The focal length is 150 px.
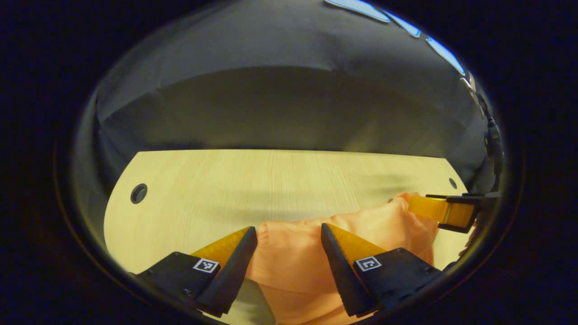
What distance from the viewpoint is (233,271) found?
0.066m

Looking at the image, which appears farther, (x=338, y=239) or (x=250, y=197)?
(x=250, y=197)

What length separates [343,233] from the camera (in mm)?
124

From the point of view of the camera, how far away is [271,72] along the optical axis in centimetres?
19.9

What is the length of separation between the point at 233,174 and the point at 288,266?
0.231 metres

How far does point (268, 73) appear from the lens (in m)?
0.200

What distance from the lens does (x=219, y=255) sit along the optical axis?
0.261ft

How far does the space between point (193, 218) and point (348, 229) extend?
0.263 metres

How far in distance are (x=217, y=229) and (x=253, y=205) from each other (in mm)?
82

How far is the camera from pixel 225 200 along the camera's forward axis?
0.805ft

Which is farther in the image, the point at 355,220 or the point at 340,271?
the point at 355,220

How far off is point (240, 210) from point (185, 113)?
0.271 m

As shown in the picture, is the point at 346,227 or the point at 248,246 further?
the point at 346,227

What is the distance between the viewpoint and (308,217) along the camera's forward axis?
23.3 cm

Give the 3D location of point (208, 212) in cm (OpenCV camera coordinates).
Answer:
(-14.4, 9.5, 22.1)

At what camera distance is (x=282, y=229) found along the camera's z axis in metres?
0.170

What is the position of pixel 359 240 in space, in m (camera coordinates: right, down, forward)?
(0.064, 0.076, 0.103)

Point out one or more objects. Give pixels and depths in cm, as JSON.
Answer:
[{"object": "light wooden table", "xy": [253, 180], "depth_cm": 28.5}, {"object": "orange shirt", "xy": [293, 262], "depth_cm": 14.1}]
